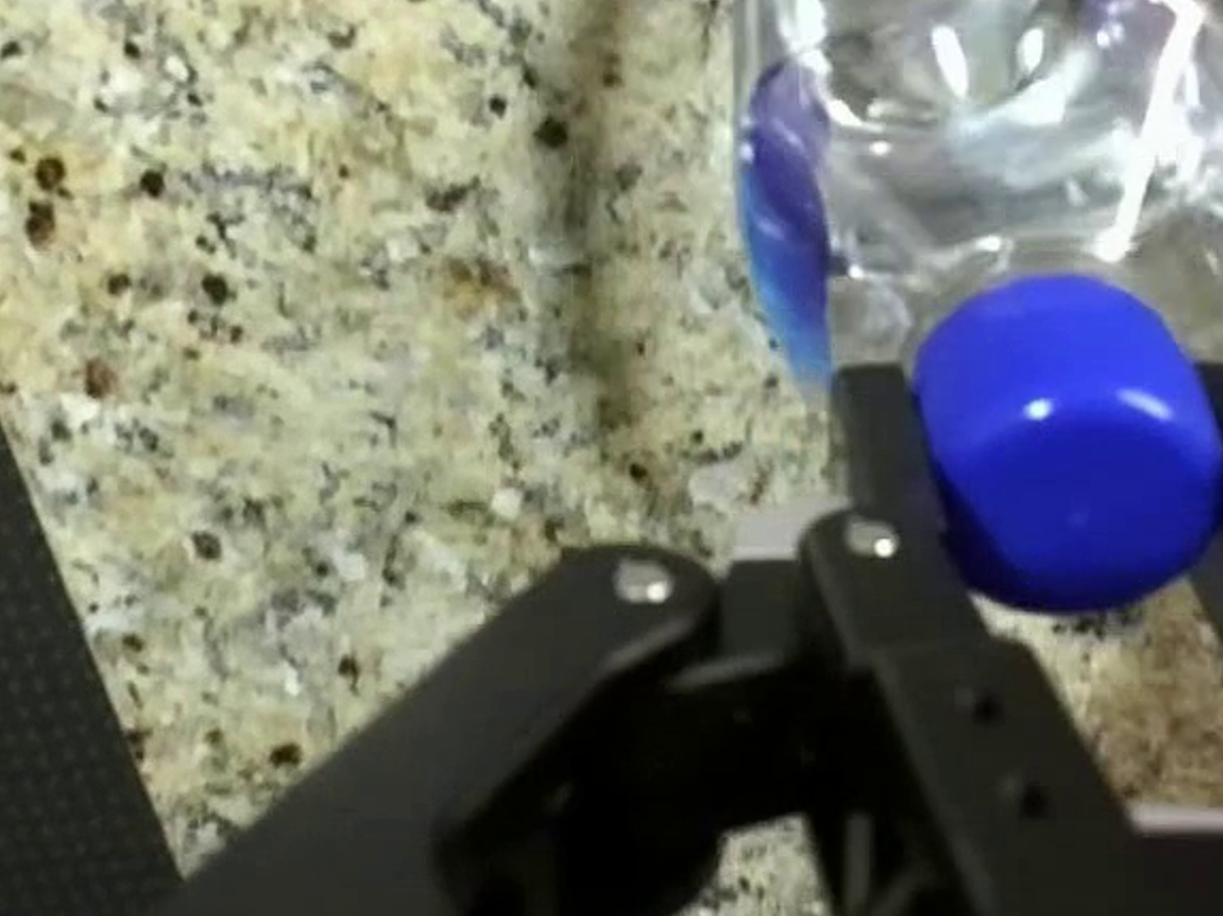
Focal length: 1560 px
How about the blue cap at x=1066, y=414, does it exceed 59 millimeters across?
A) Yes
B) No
B

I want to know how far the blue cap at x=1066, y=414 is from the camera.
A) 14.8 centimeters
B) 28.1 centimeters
A

